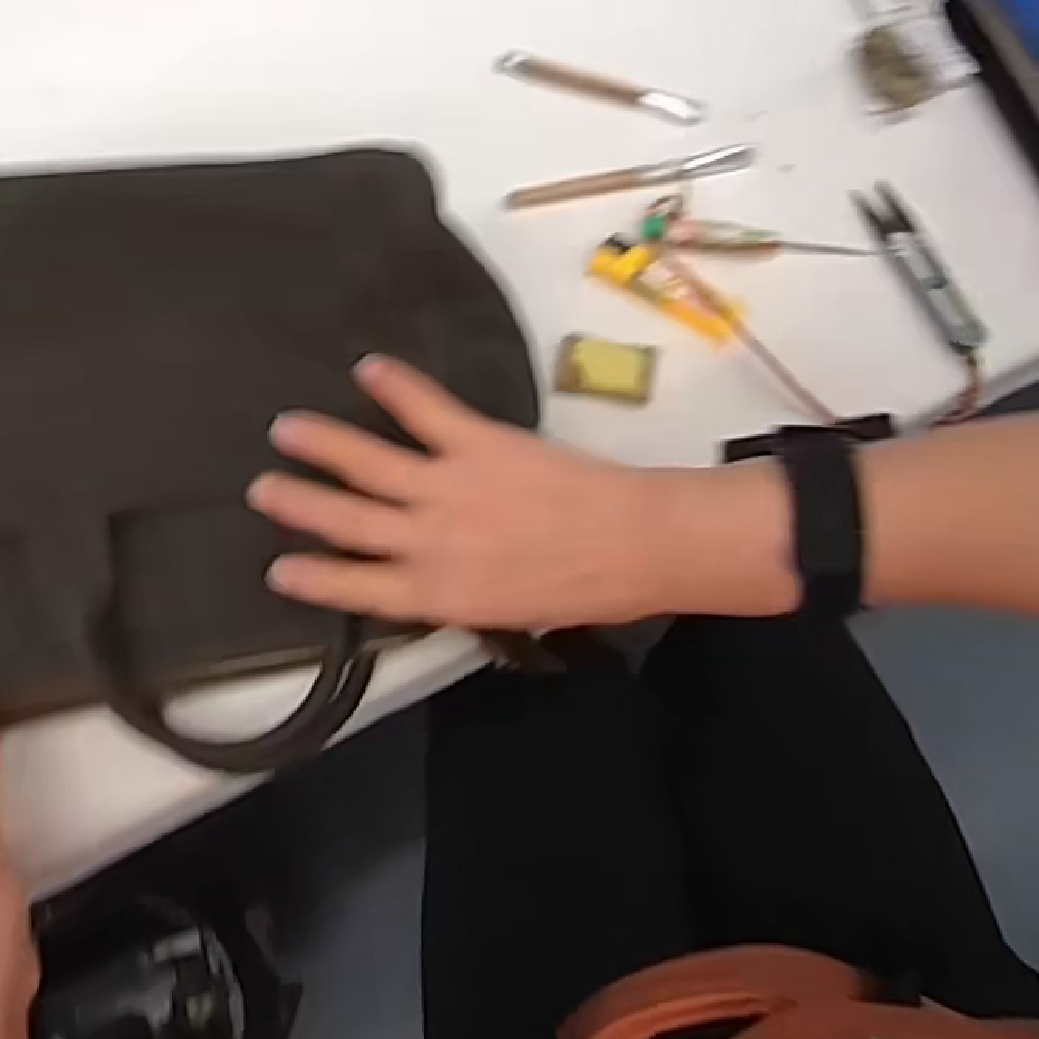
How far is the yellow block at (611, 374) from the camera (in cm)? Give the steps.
Edge pixels: (554, 360), (654, 377)
Actual size across the line of sight ≈ 5.0 cm
Size in the image = √((654 − 554)² + (377 − 360)²) = 101 px
Focal length ≈ 900 px
Distance = focal length × actual size / size in the image = 900 × 5.0 / 101 = 44.6 cm
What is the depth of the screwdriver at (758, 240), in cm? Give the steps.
Edge pixels: (641, 234), (873, 250)
Actual size across the line of sight ≈ 11.7 cm
Size in the image = √((873 − 641)² + (250 − 234)²) = 233 px
Distance = focal length × actual size / size in the image = 900 × 11.7 / 233 = 45.2 cm
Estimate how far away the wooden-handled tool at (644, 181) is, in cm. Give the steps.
Edge pixels: (502, 204), (754, 154)
Actual size across the line of sight ≈ 13.4 cm
Size in the image = √((754 − 502)² + (204 − 154)²) = 257 px
Distance = focal length × actual size / size in the image = 900 × 13.4 / 257 = 46.9 cm
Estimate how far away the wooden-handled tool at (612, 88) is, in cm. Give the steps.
Edge pixels: (495, 59), (703, 115)
Actual size across the line of sight ≈ 11.6 cm
Size in the image = √((703 − 495)² + (115 − 59)²) = 215 px
Distance = focal length × actual size / size in the image = 900 × 11.6 / 215 = 48.6 cm
